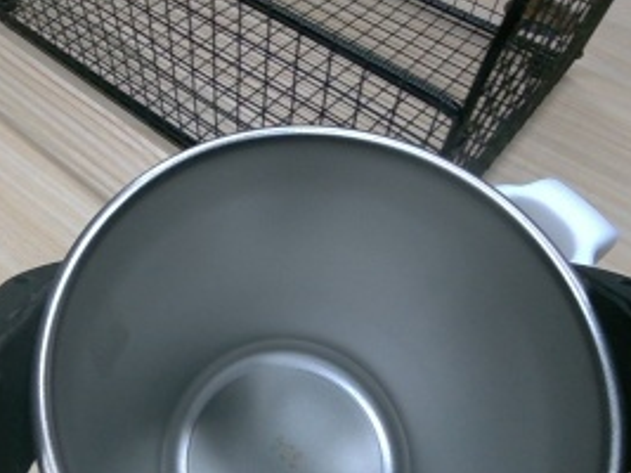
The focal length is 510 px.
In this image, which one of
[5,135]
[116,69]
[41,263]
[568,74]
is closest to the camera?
[41,263]

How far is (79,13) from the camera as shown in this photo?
1.064 ft

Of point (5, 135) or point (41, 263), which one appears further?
point (5, 135)

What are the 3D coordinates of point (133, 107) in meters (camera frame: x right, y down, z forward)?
(-0.099, -0.070, 0.272)

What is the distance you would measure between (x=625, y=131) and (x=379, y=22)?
161 mm

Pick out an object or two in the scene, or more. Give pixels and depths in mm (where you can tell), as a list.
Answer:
- white handle (566, 218)
- basket (334, 48): 163 mm

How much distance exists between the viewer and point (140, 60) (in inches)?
11.89

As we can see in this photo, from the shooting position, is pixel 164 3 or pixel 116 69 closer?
pixel 116 69

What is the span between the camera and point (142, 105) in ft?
0.89

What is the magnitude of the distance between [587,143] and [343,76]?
14.1cm

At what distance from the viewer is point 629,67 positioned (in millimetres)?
347

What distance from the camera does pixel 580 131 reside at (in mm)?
307

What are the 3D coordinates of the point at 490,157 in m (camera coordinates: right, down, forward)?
(0.089, -0.041, 0.275)

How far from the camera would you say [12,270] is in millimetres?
214

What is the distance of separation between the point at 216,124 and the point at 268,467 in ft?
0.70

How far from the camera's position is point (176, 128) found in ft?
0.86

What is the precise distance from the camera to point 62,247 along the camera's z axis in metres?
0.22

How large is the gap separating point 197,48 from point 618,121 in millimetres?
252
